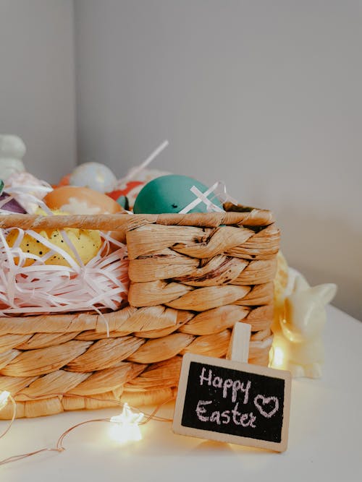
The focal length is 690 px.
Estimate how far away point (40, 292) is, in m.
0.403
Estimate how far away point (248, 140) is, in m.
0.707
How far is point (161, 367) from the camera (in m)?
0.432
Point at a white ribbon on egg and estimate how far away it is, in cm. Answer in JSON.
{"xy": [206, 201], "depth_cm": 45.3}
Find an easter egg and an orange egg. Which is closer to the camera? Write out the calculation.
Easter egg: at (56, 239), depth: about 42.1 cm
Orange egg: at (81, 201), depth: about 47.9 cm
Depths: 42.1 < 47.9
Answer: easter egg
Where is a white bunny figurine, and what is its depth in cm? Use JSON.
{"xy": [302, 329], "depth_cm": 46.9}
